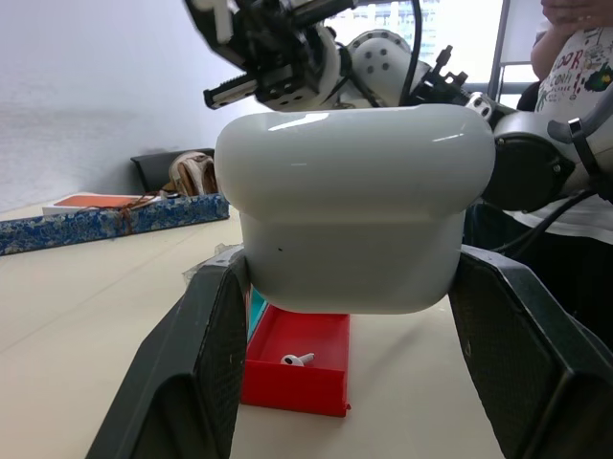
| the spot at (418, 93) distance to camera (mm) | 318 |
| pixel of the case | (354, 205) |
| farthest of the spot at (321, 82) and the spot at (159, 259) | spot at (159, 259) |
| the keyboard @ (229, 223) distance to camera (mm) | Can't see any keyboard. |
